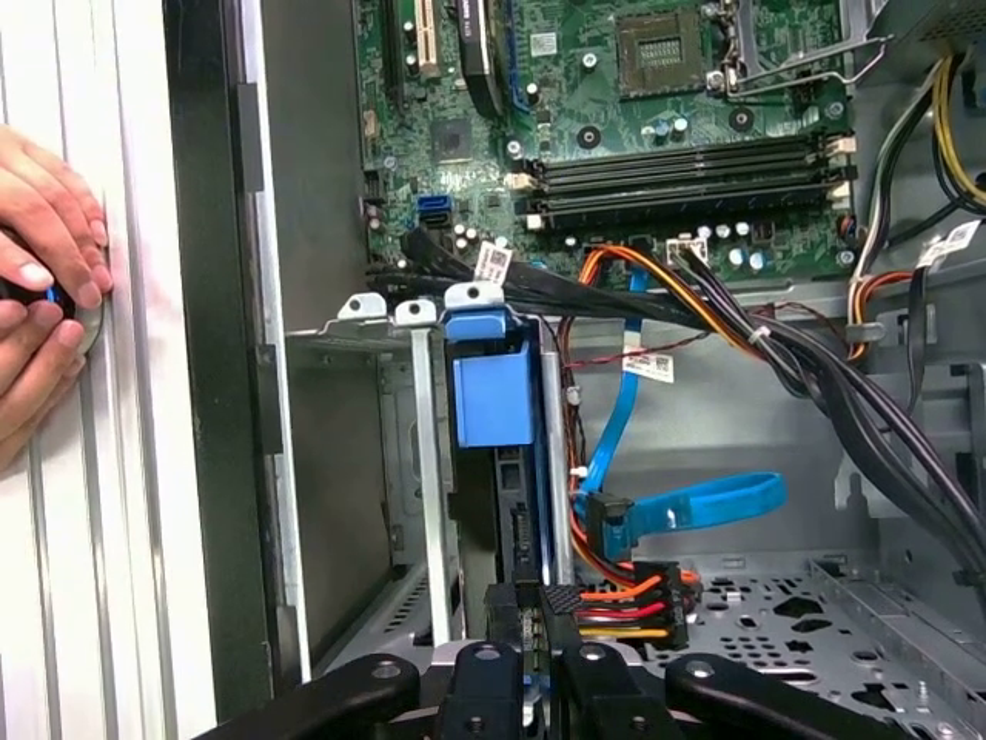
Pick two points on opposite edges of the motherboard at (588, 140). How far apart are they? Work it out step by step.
Real size ≈ 24.3 cm
Edge pixels: (362, 140), (854, 140)
Apparent size = 854 − 362 = 492 px
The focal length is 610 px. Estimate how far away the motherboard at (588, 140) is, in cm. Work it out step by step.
Depth = focal length × real size ÷ apparent size = 610 × 24.3 ÷ 492 = 30.1 cm
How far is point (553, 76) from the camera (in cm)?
31.6
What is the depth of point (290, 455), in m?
0.18
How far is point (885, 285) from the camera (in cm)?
26.9
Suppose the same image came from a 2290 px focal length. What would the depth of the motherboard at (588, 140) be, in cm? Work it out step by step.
Depth = focal length × real size ÷ apparent size = 2290 × 24.3 ÷ 492 = 113.1 cm
